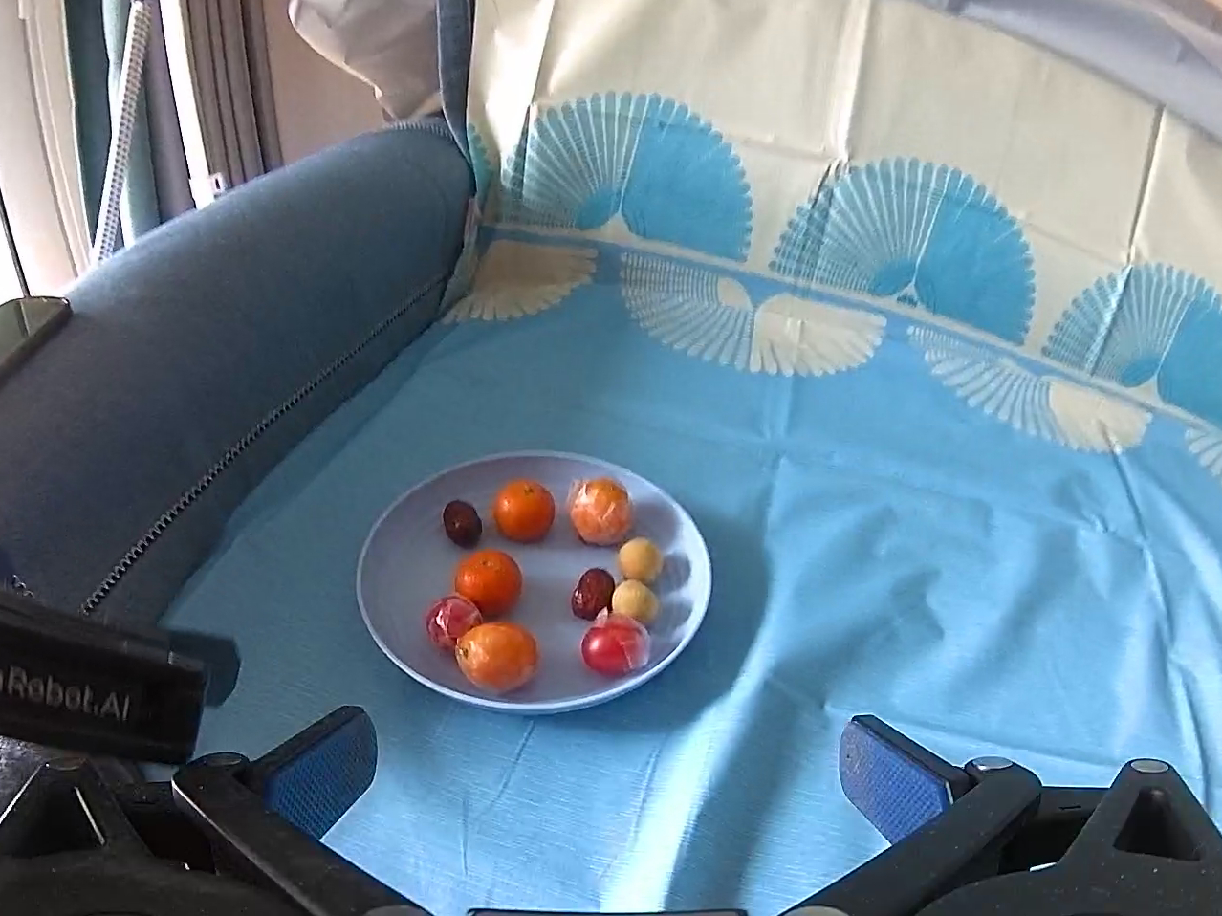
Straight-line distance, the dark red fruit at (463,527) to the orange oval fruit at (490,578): 5.2 centimetres.
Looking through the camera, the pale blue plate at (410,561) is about 38.8 centimetres away.
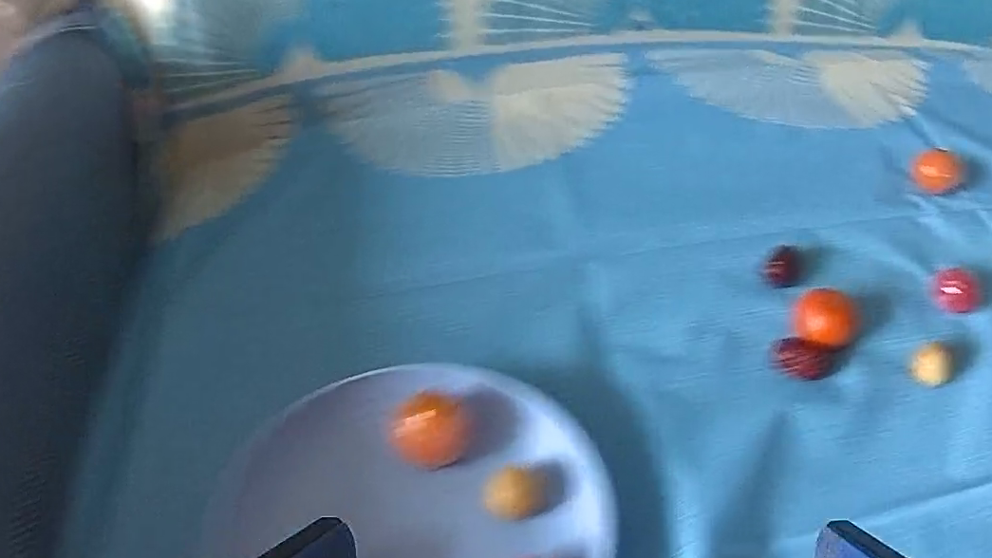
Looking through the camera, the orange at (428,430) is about 32.9 centimetres away.
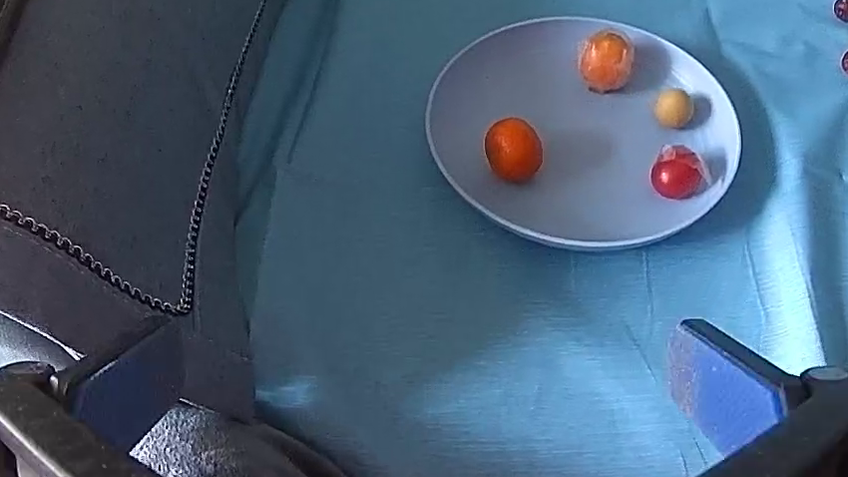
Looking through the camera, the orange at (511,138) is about 41.6 centimetres away.
